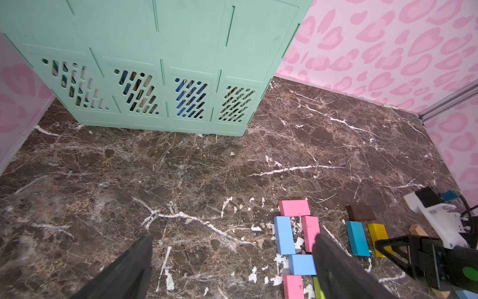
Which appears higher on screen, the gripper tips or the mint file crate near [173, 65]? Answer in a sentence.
In the image, the mint file crate near [173, 65] appears higher than the gripper tips.
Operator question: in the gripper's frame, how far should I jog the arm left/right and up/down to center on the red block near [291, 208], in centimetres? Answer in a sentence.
To line the gripper up with the red block near [291, 208] in its own frame, it should move 11.6 centimeters right and 16.3 centimeters down.
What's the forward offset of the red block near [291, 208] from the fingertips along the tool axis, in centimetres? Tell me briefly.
18.8 centimeters ahead.
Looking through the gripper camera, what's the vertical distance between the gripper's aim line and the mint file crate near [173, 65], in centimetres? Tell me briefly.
Estimate: 8.0 centimeters up.
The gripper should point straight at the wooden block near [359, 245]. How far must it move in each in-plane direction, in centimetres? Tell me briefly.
25.5 centimeters right and 22.8 centimeters down, roughly.
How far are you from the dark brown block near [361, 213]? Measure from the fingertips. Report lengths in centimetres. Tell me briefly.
About 41.7 centimeters from the dark brown block near [361, 213].
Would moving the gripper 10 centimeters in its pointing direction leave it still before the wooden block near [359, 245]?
Yes
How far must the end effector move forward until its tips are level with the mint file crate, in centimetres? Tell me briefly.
19.3 centimeters.
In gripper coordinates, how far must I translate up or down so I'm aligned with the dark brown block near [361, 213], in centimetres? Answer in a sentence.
The up/down offset of the dark brown block near [361, 213] from the tool axis, in the gripper's frame, is 20.6 centimeters down.
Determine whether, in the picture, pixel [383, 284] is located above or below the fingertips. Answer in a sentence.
In the picture, pixel [383, 284] is below the fingertips.
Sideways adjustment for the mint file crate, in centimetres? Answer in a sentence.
It comes to 8.3 centimeters left.
